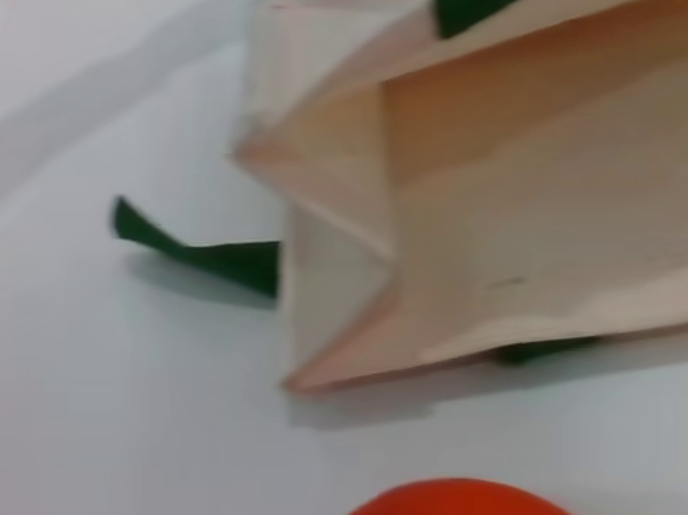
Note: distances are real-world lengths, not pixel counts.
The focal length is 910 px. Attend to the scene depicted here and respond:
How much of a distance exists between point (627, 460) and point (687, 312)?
56mm

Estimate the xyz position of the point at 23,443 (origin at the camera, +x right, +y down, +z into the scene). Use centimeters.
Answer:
(-11.5, 6.7, 33.0)

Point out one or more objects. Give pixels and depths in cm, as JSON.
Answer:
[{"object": "handbag", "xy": [572, 188], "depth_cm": 35.8}]

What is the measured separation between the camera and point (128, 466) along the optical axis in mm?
314

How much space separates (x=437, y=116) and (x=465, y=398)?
150mm

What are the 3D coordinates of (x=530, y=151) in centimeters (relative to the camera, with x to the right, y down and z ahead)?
(7.8, -4.4, 37.9)

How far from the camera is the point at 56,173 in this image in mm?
457

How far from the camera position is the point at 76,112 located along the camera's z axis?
50.1 centimetres

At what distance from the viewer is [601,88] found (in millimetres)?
403

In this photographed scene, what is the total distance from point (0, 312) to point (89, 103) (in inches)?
6.37

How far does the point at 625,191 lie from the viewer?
0.35 metres

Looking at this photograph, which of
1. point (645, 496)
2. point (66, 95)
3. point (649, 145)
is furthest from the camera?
point (66, 95)

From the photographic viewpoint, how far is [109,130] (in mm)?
480

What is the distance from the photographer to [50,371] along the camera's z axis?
35.5 cm

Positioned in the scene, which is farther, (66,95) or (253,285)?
(66,95)

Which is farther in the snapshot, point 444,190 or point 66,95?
point 66,95

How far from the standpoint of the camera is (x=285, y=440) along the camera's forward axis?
30.9 cm
